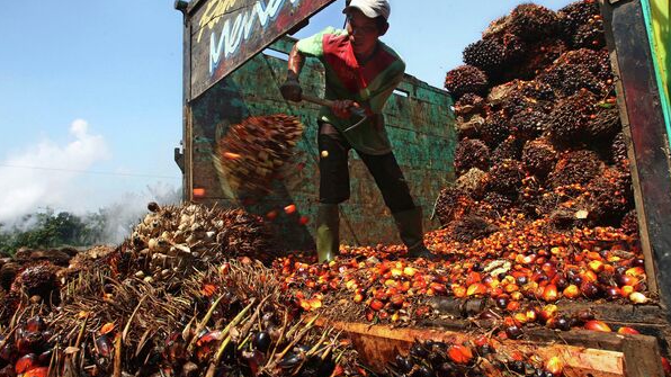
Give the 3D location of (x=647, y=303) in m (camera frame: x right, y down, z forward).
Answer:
(1.47, 0.54, 2.07)

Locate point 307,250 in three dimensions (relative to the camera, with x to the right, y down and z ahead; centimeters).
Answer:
(-42, 93, 650)

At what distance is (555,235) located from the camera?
5954 mm

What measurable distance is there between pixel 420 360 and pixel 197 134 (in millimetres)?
4562

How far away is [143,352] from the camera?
168 centimetres

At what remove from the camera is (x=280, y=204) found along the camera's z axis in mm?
6305

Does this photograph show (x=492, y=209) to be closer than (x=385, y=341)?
No

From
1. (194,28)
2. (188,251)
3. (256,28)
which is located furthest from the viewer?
(194,28)

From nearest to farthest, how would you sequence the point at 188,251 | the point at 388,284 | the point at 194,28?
the point at 388,284 → the point at 188,251 → the point at 194,28

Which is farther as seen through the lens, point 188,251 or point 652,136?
point 188,251

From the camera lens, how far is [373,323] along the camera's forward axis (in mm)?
2754

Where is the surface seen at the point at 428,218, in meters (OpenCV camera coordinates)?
(1.90, 0.62, 8.87)

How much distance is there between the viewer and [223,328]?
6.45ft

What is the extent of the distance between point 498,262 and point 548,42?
702 cm

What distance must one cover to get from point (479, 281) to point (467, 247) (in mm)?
3531

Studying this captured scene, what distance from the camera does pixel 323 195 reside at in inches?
190

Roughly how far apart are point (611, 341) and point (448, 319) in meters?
0.89

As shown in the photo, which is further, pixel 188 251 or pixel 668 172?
pixel 188 251

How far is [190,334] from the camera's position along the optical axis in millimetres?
1787

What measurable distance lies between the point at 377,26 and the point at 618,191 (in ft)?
13.3

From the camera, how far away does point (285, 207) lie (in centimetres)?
636

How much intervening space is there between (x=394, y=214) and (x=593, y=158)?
3938 millimetres

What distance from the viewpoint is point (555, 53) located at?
845 centimetres
